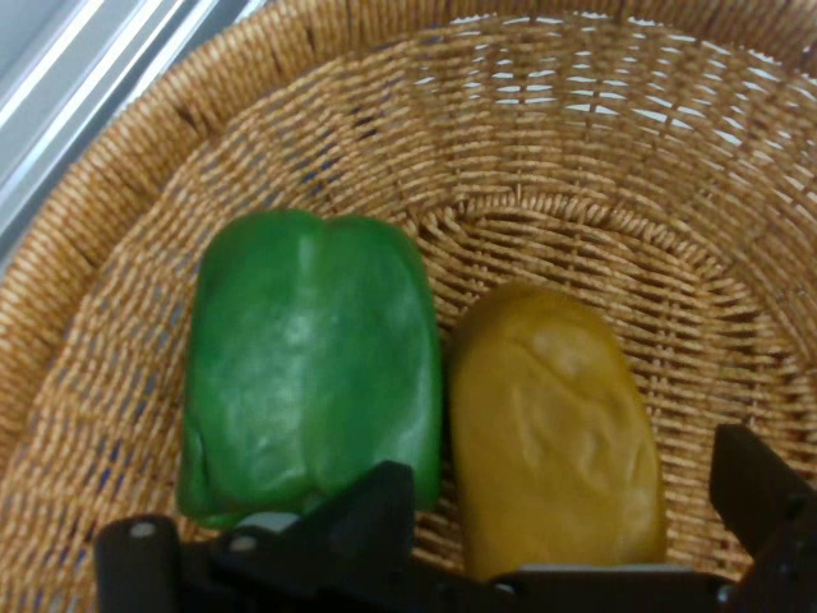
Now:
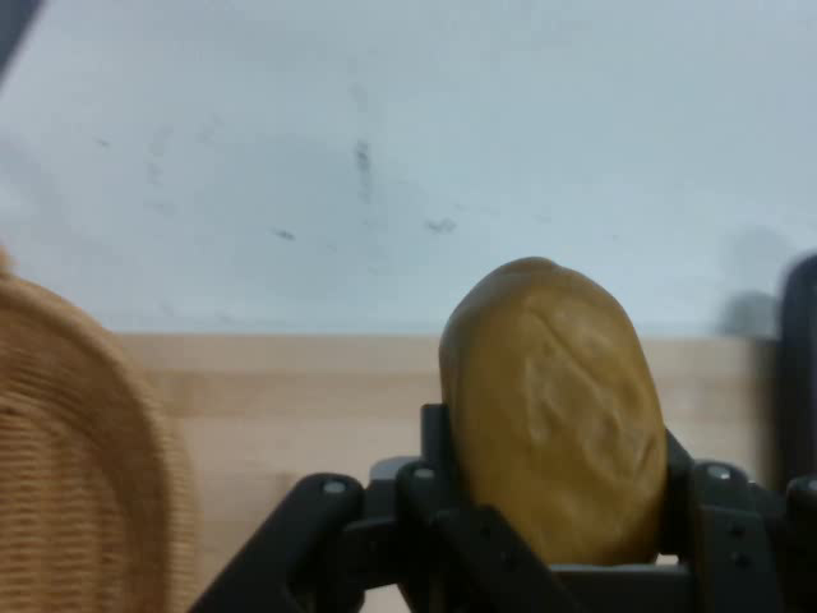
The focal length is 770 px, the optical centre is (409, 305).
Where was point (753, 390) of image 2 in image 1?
out of view
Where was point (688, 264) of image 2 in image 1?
out of view
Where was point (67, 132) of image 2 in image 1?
out of view
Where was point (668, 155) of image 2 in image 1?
out of view
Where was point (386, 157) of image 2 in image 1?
out of view
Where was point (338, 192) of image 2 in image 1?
out of view
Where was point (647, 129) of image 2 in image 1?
out of view
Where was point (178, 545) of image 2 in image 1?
out of view
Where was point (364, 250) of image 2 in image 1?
out of view
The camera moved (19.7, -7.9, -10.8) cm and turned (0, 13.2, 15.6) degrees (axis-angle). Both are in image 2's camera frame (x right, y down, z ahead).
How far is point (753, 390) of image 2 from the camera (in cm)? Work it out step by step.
In image 1: out of view, so can't triangulate
Depth by eye ~ 36.8 cm
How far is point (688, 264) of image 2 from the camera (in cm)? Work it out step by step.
In image 1: out of view, so can't triangulate
Depth by eye ~ 41.2 cm
